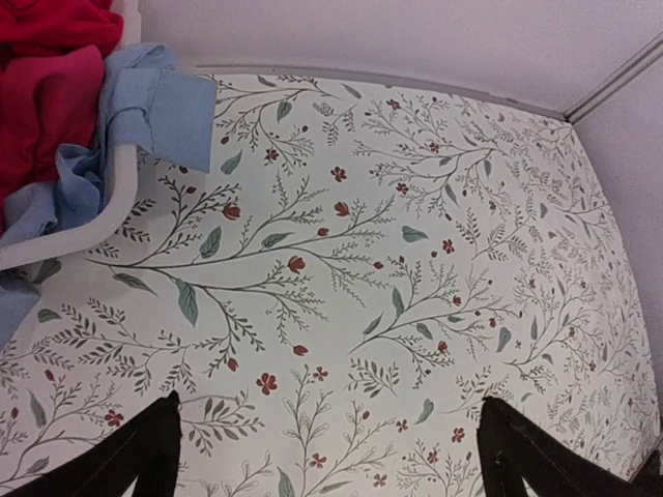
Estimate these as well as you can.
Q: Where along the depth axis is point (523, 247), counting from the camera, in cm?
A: Depth: 41.7 centimeters.
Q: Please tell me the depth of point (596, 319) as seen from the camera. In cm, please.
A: About 43.3 centimeters.
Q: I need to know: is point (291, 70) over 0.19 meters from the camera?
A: yes
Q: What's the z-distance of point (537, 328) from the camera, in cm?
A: Roughly 38.0 centimeters from the viewpoint.
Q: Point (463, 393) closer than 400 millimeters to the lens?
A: yes
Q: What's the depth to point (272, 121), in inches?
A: Close to 13.9 inches.
